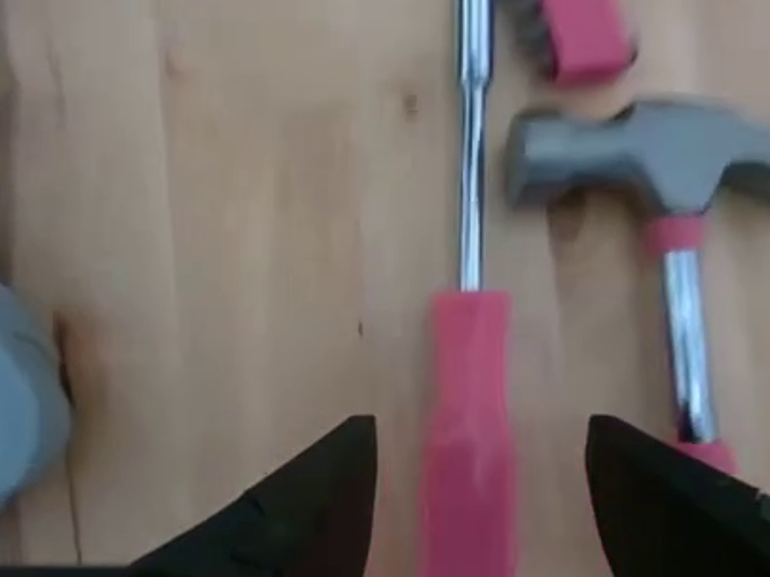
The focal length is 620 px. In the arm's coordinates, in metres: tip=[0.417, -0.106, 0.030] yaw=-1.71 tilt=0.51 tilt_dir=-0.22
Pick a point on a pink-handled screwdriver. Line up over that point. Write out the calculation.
Pink-handled screwdriver: pixel (469, 462)
Spot straight below the gripper: (468, 435)
Offset right in the picture ~ 0.000 m
Offset up in the picture ~ -0.006 m
Picture right, in the arm's axes = (cos(yaw), sin(yaw)) = (cos(-1.71), sin(-1.71)) = (-0.139, -0.990)
Picture up, in the arm's axes = (-sin(yaw), cos(yaw)) = (0.990, -0.139)
Move = offset right * picture right + offset up * picture up = 0.000 * (-0.139, -0.990) + (-0.006) * (0.990, -0.139) = (-0.006, 0.001) m
New position = tip + move = (0.417, -0.106) + (-0.006, 0.001) = (0.411, -0.105) m
Length of the move = sqrt((-0.006)**2 + 0.001**2) = 0.006 m
Lined up to begin with (within 0.02 m)? 0.006 < 0.02, so yes
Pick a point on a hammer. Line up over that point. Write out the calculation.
Hammer: pixel (676, 179)
Spot straight below the gripper: (468, 435)
Offset right in the picture ~ 0.046 m
Offset up in the picture ~ 0.056 m
Picture right, in the arm's axes = (cos(yaw), sin(yaw)) = (cos(-1.71), sin(-1.71)) = (-0.139, -0.990)
Picture up, in the arm's axes = (-sin(yaw), cos(yaw)) = (0.990, -0.139)
Move = offset right * picture right + offset up * picture up = 0.046 * (-0.139, -0.990) + 0.056 * (0.990, -0.139) = (0.049, -0.053) m
New position = tip + move = (0.417, -0.106) + (0.049, -0.053) = (0.466, -0.159) m
Length of the move = sqrt(0.049**2 + (-0.053)**2) = 0.072 m
Lined up to begin with (within 0.02 m)? 0.072 >= 0.02, so no
